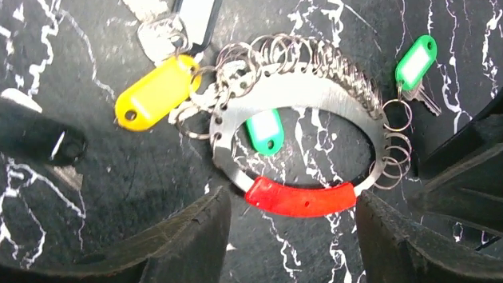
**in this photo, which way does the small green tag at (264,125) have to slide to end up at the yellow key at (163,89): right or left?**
left

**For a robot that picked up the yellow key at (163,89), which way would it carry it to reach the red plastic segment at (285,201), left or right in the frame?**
right

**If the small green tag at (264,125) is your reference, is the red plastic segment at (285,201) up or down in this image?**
down

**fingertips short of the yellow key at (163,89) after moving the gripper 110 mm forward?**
no

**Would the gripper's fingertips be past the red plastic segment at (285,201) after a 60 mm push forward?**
yes

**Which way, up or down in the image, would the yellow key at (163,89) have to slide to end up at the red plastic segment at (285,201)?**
down

